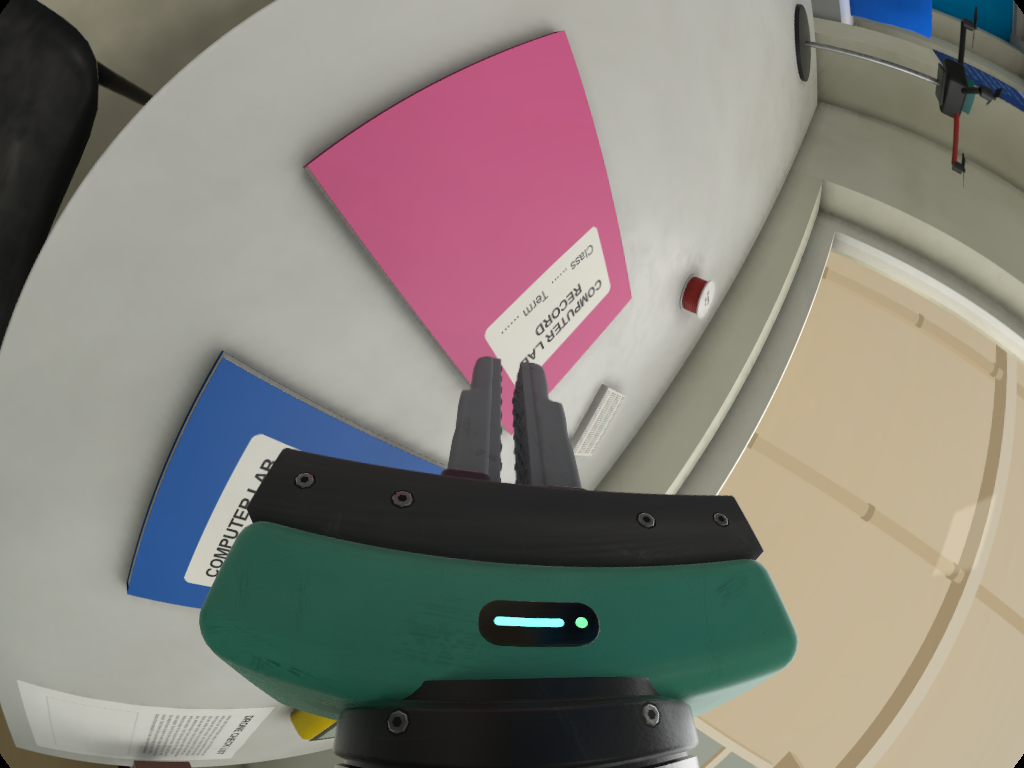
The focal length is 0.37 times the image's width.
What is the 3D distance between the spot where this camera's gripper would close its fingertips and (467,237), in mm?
83

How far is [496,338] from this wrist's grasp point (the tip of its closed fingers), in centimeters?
8.3

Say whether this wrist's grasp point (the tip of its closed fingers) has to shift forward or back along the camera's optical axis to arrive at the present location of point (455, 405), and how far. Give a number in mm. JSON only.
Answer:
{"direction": "forward", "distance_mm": 93}

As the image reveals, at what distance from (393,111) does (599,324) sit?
0.782 ft

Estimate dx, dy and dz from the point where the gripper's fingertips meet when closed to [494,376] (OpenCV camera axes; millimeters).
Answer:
(-5, -1, -20)

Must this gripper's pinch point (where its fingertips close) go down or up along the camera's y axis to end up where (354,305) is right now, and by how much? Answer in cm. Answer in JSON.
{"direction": "up", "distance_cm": 3.7}

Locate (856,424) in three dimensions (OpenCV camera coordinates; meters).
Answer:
(2.930, 0.344, 2.290)

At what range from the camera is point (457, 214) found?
0.18 m

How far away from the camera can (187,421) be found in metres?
0.13

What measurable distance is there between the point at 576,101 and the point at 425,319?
0.545 ft

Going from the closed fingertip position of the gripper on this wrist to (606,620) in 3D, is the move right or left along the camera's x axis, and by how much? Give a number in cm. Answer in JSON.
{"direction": "right", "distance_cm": 1.7}

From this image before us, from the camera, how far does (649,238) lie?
0.33m

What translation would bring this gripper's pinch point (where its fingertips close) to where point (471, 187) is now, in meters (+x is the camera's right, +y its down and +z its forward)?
(-0.019, -0.099, 0.013)

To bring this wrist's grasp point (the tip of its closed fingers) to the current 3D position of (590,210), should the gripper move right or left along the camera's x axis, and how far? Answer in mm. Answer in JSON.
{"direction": "right", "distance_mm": 58}

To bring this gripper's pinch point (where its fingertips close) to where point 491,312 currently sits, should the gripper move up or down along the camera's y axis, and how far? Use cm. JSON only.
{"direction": "up", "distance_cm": 4.2}

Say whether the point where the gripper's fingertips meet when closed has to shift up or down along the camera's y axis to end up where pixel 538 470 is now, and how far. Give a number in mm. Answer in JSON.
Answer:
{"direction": "down", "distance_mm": 26}

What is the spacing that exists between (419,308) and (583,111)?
0.540 feet

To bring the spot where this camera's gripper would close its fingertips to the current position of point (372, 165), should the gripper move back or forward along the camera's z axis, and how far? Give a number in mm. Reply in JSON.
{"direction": "back", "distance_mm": 26}

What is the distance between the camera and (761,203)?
0.57 m

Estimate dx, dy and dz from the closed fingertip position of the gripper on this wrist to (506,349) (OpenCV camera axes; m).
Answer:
(-0.002, -0.021, 0.089)
